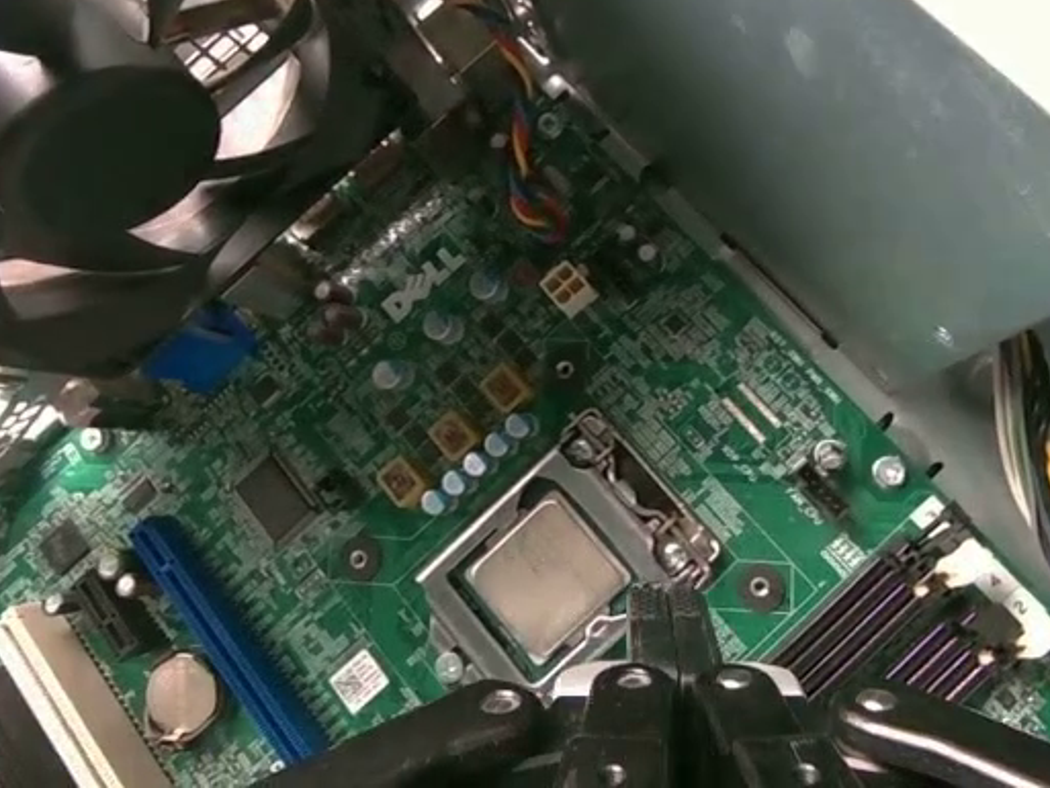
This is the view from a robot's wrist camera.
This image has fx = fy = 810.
- For my lab report, what is the width of the cpu in mm? Tell me briefly.
- Probably around 34 millimetres.
- closer to camera: the green printed motherboard or the round black cooling fan? Tell me briefly.
- Going with the round black cooling fan.
- Range to the cpu in mm? Tell me briefly.
- The camera is 202 millimetres from the cpu.
